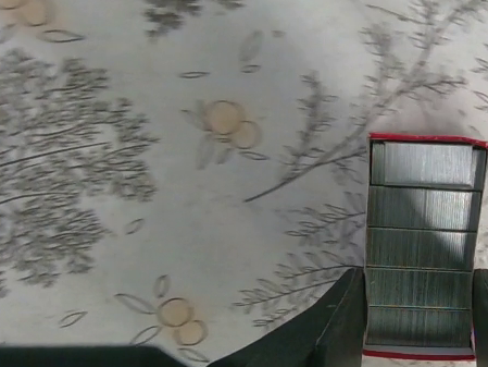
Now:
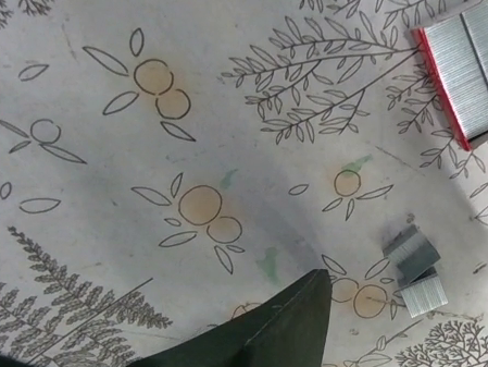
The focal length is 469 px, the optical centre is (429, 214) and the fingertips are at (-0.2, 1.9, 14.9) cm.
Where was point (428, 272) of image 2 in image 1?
out of view
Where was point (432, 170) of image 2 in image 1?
[421, 366]
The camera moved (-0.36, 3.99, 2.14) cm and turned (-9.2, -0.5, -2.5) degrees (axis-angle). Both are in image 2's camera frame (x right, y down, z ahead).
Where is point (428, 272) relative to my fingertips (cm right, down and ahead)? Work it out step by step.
Same point in image 1: out of view, so can't triangulate
Depth by eye ≈ 15.6 cm
Right of the camera = (x − centre x) × depth ÷ focal length = (428 − 429) × 15.6 ÷ 469 = 0.0 cm
Down from the camera = (y − centre y) × depth ÷ focal length = (272 − 214) × 15.6 ÷ 469 = 1.9 cm
Offset = (right, down, depth) − fingertips = (0.0, 1.9, 15.6) − (-0.2, 1.9, 14.9) = (0.2, 0.0, 0.7) cm
Is that point where the fingertips would close? yes
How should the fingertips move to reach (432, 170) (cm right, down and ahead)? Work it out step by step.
Same point in image 1: (421, 366)
Lens distortion: small
With the camera's turn undone = (421, 366) rotated by (9.2, 0.5, 2.5) degrees = (421, 286)
Disparity in y = 286 − 170 = 116 px
Pixels from centre = 286 − 214 = 72 px
Depth = (focal length × move down − pixels from centre × move ahead) ÷ disparity = (469 × 3.99 − 72 × 2.14) ÷ 116 = (1871.31 − 154.08) ÷ 116 = 1717.23 ÷ 116 = 14.8 cm
Right of the camera = (x − centre x) × depth ÷ focal length = (432 − 429) × 14.8 ÷ 469 = 0.1 cm
Down from the camera = (y − centre y) × depth ÷ focal length = (170 − 214) × 14.8 ÷ 469 = -1.4 cm
Offset = (right, down, depth) − fingertips = (0.1, -1.4, 14.8) − (-0.2, 1.9, 14.9) = (0.3, -3.3, -0.1) cm
Is that point where the fingertips would close? no
